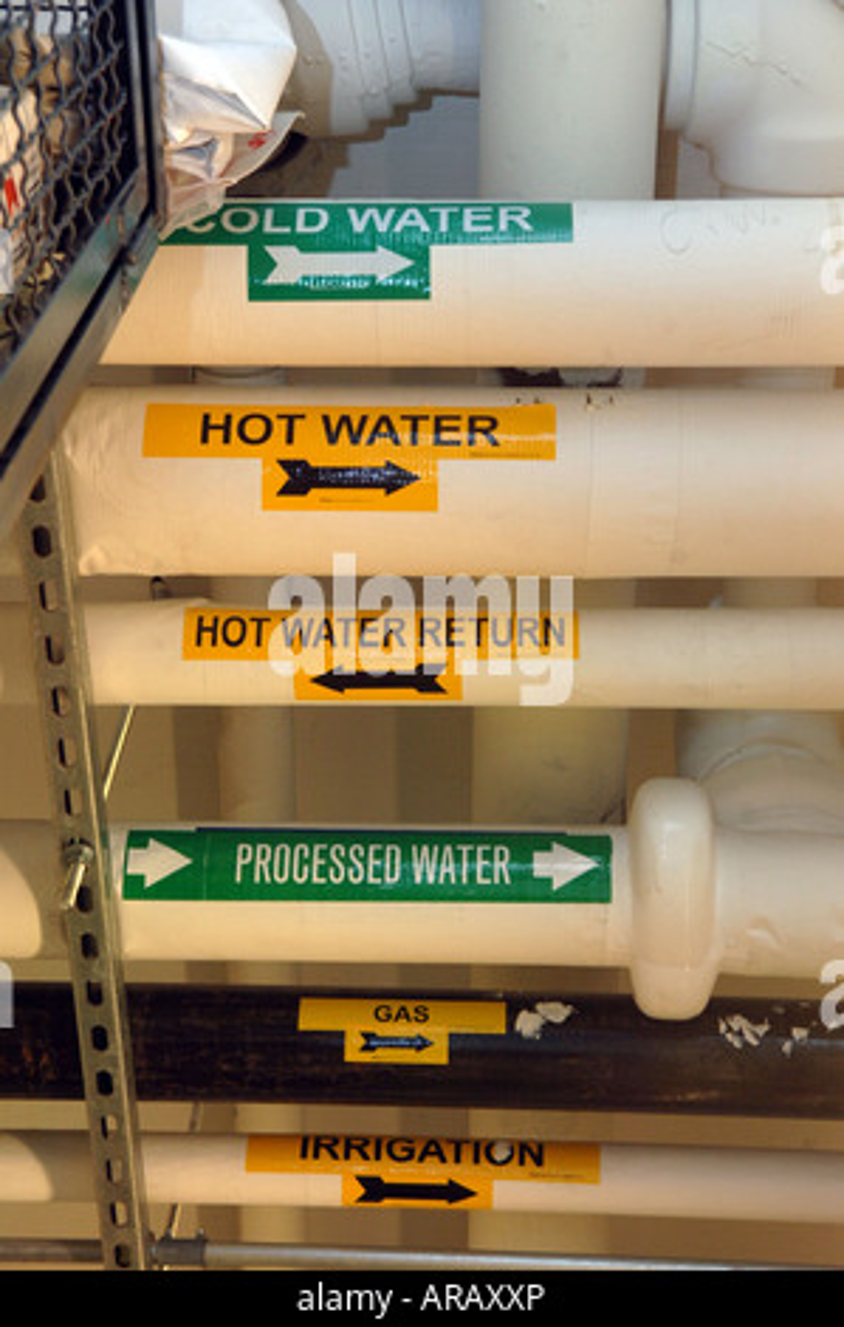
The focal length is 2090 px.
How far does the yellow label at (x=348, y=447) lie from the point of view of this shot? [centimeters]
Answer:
Maybe 146.3 centimeters.
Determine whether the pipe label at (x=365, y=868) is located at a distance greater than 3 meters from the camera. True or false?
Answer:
False
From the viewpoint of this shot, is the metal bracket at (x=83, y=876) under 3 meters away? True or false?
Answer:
True
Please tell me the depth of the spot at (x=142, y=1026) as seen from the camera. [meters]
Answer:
I'd say 1.653 meters.
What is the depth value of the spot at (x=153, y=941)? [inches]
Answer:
The camera is 61.6 inches from the spot at (x=153, y=941).
